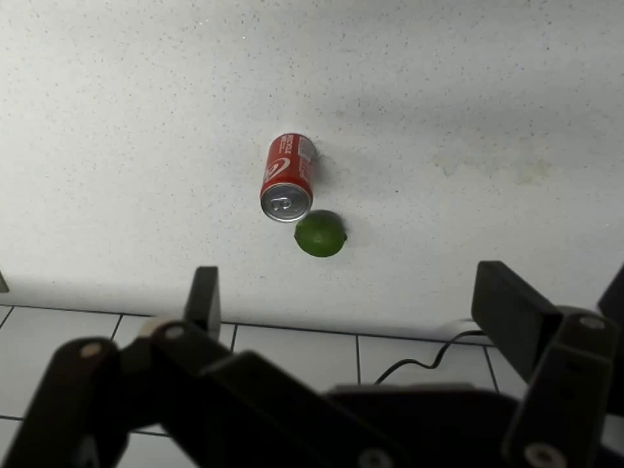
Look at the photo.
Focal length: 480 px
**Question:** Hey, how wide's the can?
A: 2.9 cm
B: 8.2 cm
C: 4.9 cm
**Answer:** C

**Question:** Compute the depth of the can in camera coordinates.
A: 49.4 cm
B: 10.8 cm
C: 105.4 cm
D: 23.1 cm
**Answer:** A

